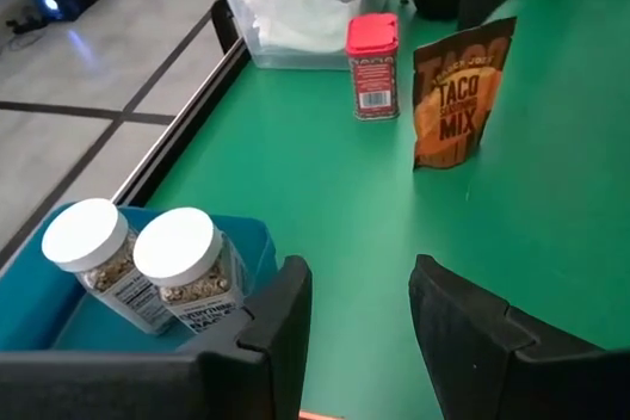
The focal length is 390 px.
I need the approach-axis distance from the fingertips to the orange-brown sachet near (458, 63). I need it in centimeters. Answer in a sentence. Moving straight along its axis, the tool tip reaches the level of the orange-brown sachet near (458, 63) after 20.1 centimeters.
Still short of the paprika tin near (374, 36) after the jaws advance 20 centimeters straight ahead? yes
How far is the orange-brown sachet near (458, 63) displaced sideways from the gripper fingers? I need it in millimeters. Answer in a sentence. Measured left/right from the fingertips, the orange-brown sachet near (458, 63) sits 87 millimeters right.
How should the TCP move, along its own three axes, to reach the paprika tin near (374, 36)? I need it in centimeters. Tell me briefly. It's 3.6 centimeters right, 8.5 centimeters up and 30.2 centimeters forward.
